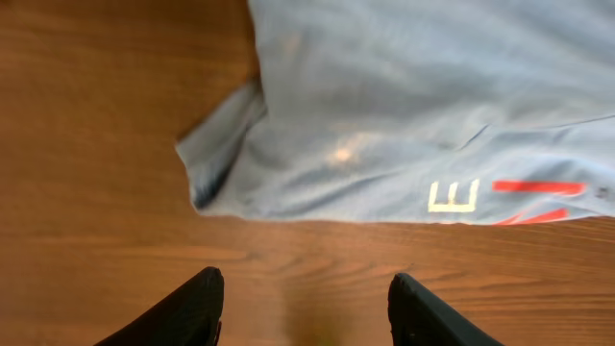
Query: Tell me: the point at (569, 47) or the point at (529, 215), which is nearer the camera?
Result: The point at (569, 47) is closer.
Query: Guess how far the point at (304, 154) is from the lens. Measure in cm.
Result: About 20.6 cm.
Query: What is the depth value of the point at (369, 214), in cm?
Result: Roughly 23.1 cm from the viewpoint.
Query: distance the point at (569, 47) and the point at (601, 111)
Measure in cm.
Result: I'd say 5.1 cm.
